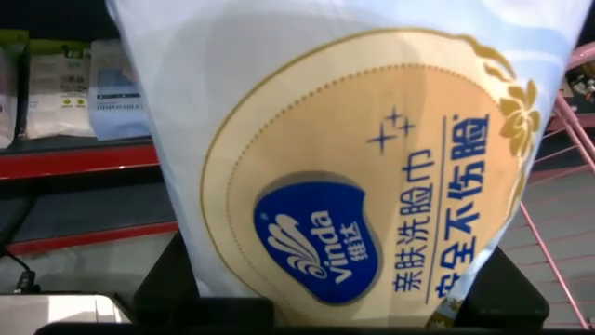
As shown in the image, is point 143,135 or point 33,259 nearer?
point 143,135

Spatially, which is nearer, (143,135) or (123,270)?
(143,135)

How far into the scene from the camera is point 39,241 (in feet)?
2.400

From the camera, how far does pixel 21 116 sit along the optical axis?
1.585ft

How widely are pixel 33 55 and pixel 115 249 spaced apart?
50.8 centimetres

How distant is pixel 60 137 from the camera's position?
1.601 feet

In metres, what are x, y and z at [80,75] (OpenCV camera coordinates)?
(-0.380, -0.164, 0.523)

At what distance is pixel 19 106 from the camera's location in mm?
489

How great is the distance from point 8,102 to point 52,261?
47.7 centimetres

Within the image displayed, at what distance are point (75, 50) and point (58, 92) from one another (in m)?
0.096

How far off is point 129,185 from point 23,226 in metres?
0.261

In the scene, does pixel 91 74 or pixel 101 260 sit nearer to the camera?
pixel 91 74

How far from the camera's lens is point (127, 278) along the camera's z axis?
79.8 centimetres

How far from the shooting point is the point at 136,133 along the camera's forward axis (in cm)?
50.2

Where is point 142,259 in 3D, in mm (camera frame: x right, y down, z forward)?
(-420, 249, 820)

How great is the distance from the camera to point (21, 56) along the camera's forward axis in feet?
1.709

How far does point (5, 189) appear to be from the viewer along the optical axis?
772 millimetres

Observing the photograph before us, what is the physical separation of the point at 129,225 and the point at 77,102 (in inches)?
16.66

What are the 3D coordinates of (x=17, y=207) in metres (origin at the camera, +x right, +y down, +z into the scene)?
(-0.722, 0.099, 0.770)

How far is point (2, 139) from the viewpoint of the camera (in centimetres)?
45.7

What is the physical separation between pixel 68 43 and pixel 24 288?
0.569 metres
